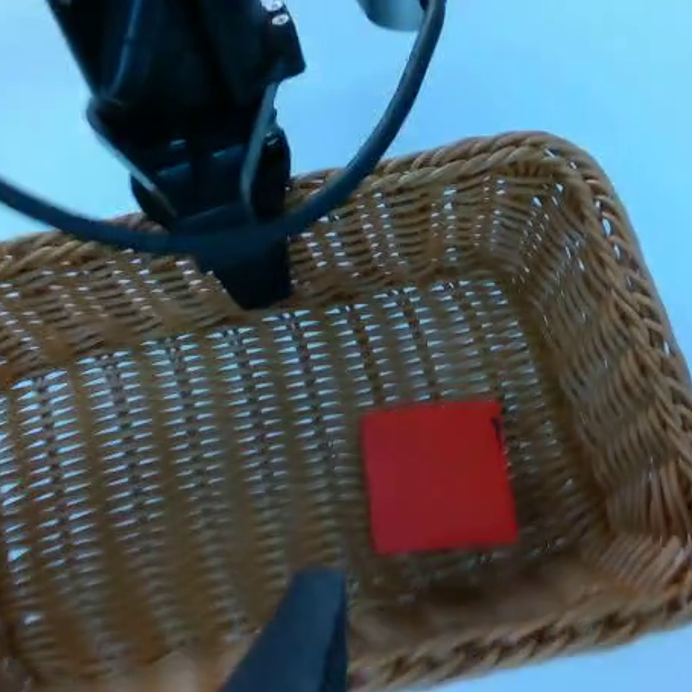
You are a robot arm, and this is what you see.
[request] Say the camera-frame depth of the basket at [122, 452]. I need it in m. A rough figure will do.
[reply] 0.47m
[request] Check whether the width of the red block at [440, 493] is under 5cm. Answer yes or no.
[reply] No
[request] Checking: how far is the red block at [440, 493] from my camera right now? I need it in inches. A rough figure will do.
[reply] 16in
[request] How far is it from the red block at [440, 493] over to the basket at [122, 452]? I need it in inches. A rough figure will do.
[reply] 7in
